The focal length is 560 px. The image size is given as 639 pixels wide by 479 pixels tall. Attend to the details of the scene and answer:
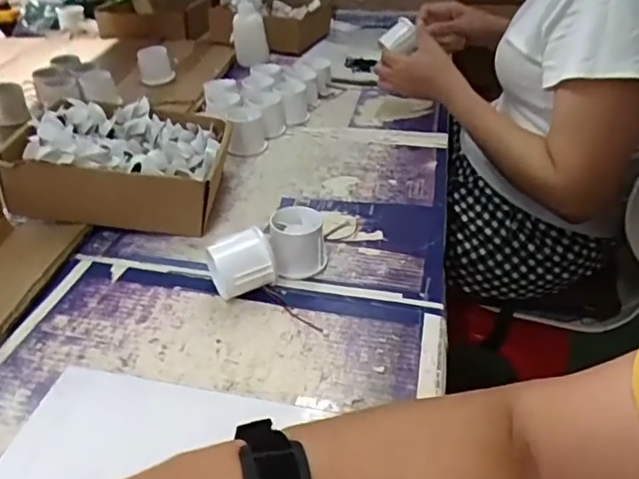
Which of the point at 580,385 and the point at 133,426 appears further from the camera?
the point at 133,426

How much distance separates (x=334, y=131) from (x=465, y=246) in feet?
0.85

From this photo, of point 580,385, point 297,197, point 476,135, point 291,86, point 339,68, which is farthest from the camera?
point 339,68

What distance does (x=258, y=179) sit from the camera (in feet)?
2.34

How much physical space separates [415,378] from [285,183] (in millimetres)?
339

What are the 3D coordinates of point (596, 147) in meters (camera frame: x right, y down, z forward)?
(0.334, -0.111, 0.686)

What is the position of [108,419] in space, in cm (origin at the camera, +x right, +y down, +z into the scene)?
(-15.3, 13.1, 39.7)

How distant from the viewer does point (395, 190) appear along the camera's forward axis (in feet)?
2.25

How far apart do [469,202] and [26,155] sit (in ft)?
1.98

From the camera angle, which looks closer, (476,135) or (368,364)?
(368,364)

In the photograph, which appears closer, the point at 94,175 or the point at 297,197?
the point at 94,175

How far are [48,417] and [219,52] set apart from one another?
86.6cm

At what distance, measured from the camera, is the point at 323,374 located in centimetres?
43.8

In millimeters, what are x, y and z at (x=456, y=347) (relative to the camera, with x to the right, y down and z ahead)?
(238, 188, 977)

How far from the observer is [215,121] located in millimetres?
701

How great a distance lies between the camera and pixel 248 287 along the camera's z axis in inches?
19.61

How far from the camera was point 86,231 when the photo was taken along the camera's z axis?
573 mm

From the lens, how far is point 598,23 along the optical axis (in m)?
0.61

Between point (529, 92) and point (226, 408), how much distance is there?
59.5 cm

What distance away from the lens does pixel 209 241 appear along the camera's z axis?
59.0cm

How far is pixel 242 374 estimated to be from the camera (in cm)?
43.6

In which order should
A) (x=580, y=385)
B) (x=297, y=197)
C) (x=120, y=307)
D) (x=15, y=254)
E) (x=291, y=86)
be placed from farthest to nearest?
(x=291, y=86), (x=297, y=197), (x=15, y=254), (x=120, y=307), (x=580, y=385)

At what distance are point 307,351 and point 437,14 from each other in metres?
0.70
